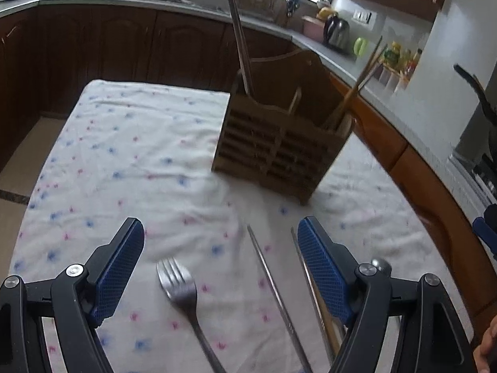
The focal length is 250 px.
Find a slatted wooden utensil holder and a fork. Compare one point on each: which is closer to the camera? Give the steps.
Slatted wooden utensil holder: at (267, 146), depth ≈ 34.4 cm
Fork: at (178, 284), depth ≈ 23.1 cm
Depths: 23.1 < 34.4
Answer: fork
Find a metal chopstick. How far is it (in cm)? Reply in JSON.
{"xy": [258, 250], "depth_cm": 29.2}
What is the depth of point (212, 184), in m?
0.37
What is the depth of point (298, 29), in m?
1.64
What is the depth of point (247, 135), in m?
0.34
